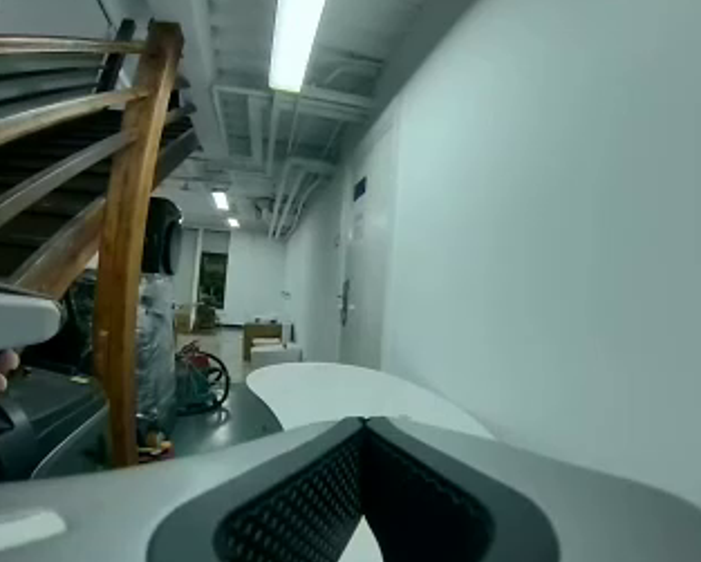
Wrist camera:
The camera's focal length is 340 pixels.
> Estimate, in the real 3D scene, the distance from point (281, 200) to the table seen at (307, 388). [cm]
Approx. 282.7 centimetres
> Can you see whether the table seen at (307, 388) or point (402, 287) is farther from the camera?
Point (402, 287)
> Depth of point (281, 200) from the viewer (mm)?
Approx. 3590 millimetres
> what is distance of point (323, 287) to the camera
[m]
Approx. 3.114 metres
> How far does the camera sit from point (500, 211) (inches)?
Approx. 33.2 inches
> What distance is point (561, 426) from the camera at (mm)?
Approx. 608 millimetres
